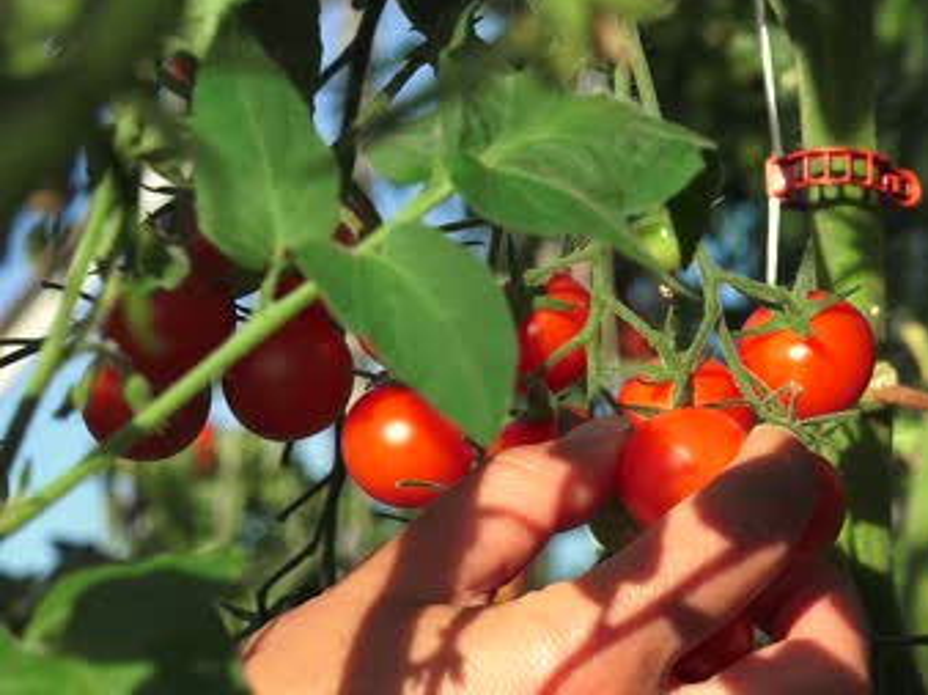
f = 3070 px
The camera depth at the red cherry tomato at <814, 358> is 737 mm.
As the crow flies, the spot at <792, 495> to the leaf at <564, 160> is 153 mm.
In this photo, of the leaf at <564, 160> and the spot at <599, 460>, the more distant one is the spot at <599, 460>.
The spot at <671, 564> and the red cherry tomato at <814, 358> sit about 93 mm from each other.
The depth of the spot at <792, 495> is 675 mm.
